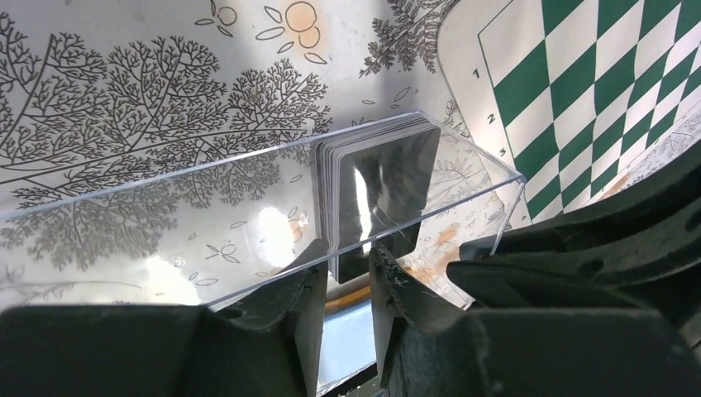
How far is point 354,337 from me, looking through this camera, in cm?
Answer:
The depth is 25 cm.
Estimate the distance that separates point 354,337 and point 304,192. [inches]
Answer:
Close to 5 in.
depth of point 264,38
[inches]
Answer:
Point 264,38 sits about 5 in away.
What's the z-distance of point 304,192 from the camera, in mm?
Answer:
Depth: 168 mm.
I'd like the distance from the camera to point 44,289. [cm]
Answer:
Point 44,289 sits about 13 cm away.
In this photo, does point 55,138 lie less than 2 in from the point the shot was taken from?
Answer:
no
